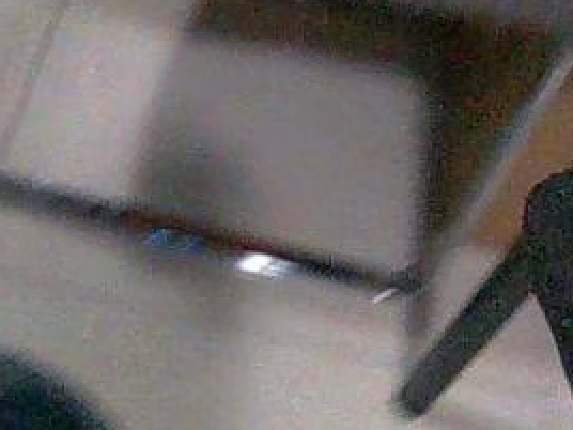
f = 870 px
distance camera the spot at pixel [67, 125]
Approximately 90.0 cm.

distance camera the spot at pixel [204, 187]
Approximately 89.3 cm.

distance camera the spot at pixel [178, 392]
Approximately 78.8 cm.

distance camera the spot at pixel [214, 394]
Approximately 79.3 cm.

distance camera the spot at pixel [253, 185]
Approximately 90.4 cm.

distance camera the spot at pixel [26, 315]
Approximately 79.3 cm.

